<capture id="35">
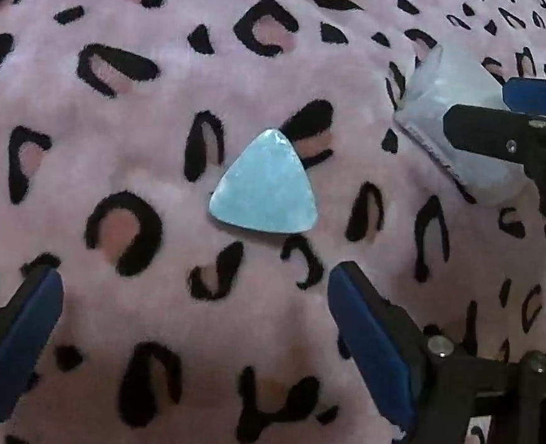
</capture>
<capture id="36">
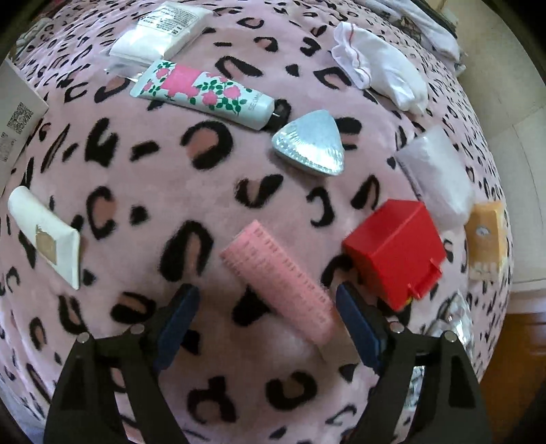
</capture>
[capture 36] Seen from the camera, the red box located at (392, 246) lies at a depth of 10 cm.
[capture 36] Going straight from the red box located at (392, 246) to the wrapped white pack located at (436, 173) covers 9 cm.
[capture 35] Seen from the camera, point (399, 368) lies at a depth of 8 cm.
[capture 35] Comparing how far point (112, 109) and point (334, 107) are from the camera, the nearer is point (112, 109).
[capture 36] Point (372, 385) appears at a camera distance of 12 cm.
